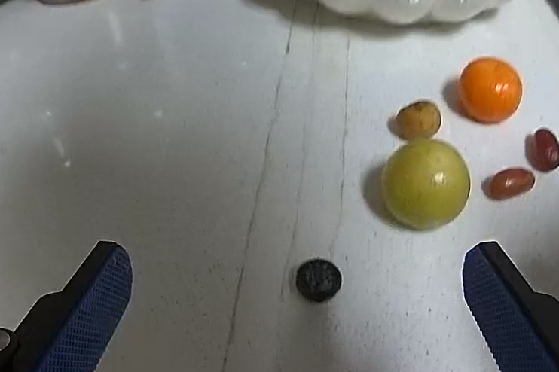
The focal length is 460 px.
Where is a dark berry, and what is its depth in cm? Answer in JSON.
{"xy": [319, 277], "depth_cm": 21.6}
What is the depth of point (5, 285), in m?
0.228
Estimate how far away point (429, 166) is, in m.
0.223
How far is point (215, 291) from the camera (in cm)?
22.7
